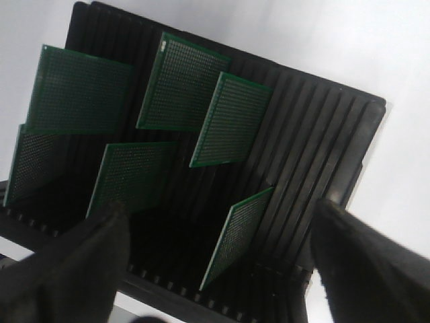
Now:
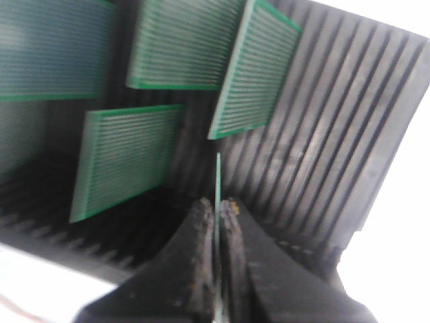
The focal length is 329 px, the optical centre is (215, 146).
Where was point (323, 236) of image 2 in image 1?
[291, 259]
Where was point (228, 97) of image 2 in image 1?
[205, 137]
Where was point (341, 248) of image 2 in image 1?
[307, 270]
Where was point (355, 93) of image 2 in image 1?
[314, 139]
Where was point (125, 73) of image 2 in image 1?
[137, 116]
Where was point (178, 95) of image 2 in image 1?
[176, 134]
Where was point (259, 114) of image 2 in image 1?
[236, 151]
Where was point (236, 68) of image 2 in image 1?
[210, 118]
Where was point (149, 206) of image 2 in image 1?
[147, 223]
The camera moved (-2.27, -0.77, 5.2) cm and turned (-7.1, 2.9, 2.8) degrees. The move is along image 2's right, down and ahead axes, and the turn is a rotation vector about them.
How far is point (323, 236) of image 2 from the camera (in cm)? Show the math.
Same point in image 1: (291, 259)
Lens distortion: small
Corrected for the turn = (291, 259) rotated by (7.1, -2.9, -2.8) degrees = (276, 211)
Disparity in x = 276 - 323 = -47 px
Pixels from centre = 276 - 215 = 61 px
Depth = (focal length · move right - pixels from centre · move ahead) / disparity = (329 · (-2.27) - 61 · 5.2) / (-47) = (-746.83 - 317.2) / (-47) = -1064.03 / (-47) = 22.6 cm
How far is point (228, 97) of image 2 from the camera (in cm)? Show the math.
Same point in image 1: (205, 137)
Lens distortion: small
Corrected for the turn = (205, 137) rotated by (7.1, -2.9, -2.8) degrees = (187, 97)
Disparity in x = 187 - 228 = -41 px
Pixels from centre = 187 - 215 = -28 px
Depth = (focal length · move right - pixels from centre · move ahead) / disparity = (329 · (-2.27) - (-28) · 5.2) / (-41) = (-746.83 - (-145.6)) / (-41) = -601.23 / (-41) = 14.7 cm
